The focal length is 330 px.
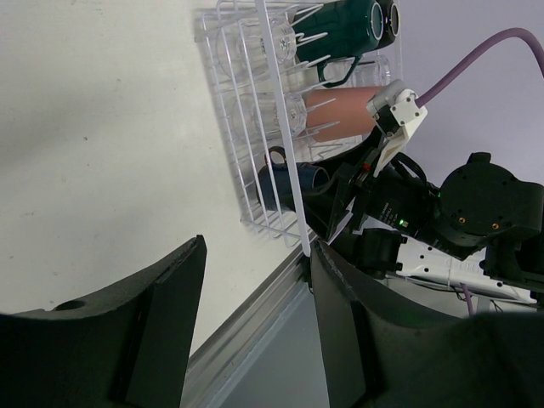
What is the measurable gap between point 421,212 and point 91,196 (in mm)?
309

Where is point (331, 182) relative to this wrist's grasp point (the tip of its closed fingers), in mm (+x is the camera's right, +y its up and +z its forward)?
(70, 43, 198)

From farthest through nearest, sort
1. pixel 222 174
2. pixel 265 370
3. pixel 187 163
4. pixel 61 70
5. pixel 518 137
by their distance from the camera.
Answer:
pixel 518 137 → pixel 265 370 → pixel 222 174 → pixel 187 163 → pixel 61 70

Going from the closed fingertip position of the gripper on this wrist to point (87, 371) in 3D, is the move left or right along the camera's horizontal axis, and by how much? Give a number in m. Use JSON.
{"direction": "left", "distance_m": 0.027}

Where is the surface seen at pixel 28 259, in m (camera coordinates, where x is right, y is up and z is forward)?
(-0.193, -0.042, 0.261)

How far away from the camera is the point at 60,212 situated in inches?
10.94

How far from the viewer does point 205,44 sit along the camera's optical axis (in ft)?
1.268

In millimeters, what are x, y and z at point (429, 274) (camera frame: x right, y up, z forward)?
(264, -114, 550)

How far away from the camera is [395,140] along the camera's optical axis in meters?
0.293

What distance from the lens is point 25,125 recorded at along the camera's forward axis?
9.92 inches

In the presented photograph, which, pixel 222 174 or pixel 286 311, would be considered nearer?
pixel 222 174

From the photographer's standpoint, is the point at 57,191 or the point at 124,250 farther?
the point at 124,250

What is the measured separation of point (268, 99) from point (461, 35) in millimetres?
426

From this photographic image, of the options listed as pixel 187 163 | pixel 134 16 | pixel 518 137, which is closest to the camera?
pixel 134 16

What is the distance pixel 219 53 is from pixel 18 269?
309mm

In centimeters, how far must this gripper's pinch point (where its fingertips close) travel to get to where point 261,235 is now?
35.5

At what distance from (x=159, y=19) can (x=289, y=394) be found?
0.625m

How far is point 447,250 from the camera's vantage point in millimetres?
319

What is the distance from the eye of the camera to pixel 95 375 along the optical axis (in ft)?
0.202

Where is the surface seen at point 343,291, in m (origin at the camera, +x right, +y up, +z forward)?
(0.019, -0.022, 0.087)

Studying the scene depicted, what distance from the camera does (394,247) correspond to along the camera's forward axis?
57.2cm

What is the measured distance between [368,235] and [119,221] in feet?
1.401

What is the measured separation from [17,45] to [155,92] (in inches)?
4.63

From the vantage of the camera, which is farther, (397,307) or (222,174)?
(222,174)

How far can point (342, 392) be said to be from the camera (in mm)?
85

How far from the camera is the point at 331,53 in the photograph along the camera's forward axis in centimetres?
47.4

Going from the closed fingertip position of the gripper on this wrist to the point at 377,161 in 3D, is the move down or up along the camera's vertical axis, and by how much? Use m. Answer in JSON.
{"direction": "up", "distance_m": 0.061}
